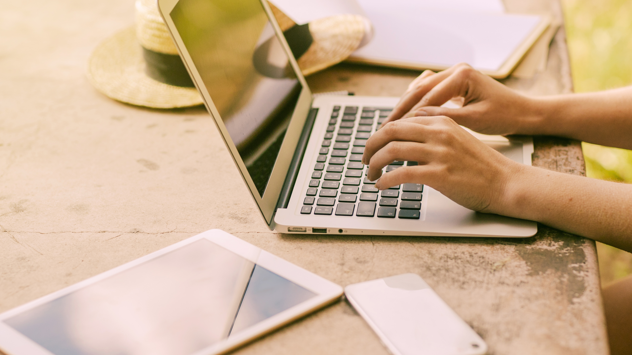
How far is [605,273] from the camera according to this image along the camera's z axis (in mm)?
1830

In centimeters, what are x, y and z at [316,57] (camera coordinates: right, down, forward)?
(0, -23, 121)

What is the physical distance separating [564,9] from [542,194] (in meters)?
2.22

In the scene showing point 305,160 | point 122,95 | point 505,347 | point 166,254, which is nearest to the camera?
point 505,347

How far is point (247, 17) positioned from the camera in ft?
3.14

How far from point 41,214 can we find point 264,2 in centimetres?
47

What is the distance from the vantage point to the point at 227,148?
91 centimetres

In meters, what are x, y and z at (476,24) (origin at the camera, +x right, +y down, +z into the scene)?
(0.33, -0.32, 1.32)

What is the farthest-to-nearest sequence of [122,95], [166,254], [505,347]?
[122,95], [166,254], [505,347]

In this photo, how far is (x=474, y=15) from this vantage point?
1.35 metres

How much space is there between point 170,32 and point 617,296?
781 millimetres

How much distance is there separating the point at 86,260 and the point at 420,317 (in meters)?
0.41

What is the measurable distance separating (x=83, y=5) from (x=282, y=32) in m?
0.66

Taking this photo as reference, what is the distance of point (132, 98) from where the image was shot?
1.16 metres

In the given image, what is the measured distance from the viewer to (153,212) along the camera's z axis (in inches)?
34.5

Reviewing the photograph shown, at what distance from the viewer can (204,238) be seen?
80 centimetres

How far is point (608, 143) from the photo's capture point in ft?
3.33

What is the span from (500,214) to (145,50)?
72cm

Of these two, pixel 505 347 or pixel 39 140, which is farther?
pixel 39 140

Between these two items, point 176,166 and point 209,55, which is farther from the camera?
point 176,166

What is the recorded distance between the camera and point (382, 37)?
1.31 m

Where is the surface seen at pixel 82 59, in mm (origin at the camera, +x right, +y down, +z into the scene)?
(-495, -252, 1336)

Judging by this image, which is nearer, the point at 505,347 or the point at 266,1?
the point at 505,347
